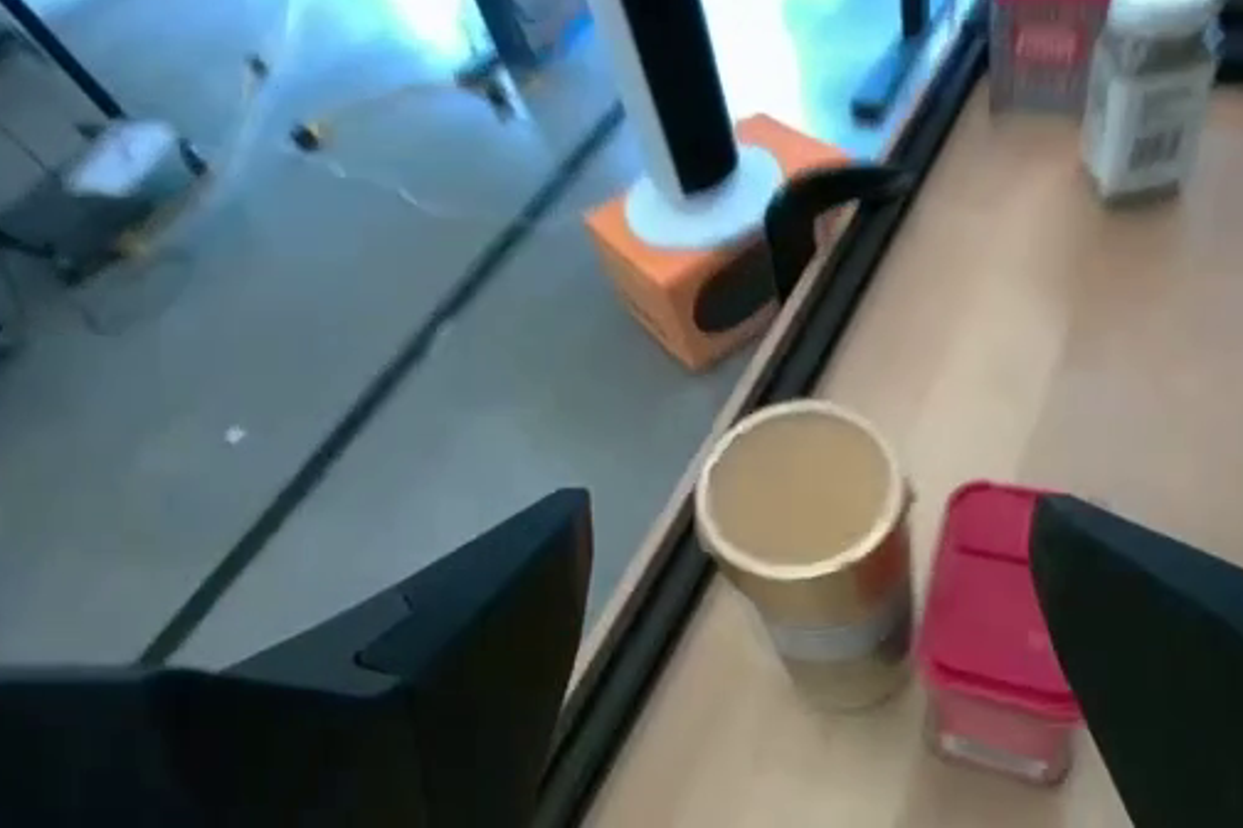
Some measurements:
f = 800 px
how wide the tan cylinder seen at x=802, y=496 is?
2.0 in.

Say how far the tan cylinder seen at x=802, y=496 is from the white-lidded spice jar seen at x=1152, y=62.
11.1 in.

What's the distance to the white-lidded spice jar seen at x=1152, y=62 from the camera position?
14.2 in.

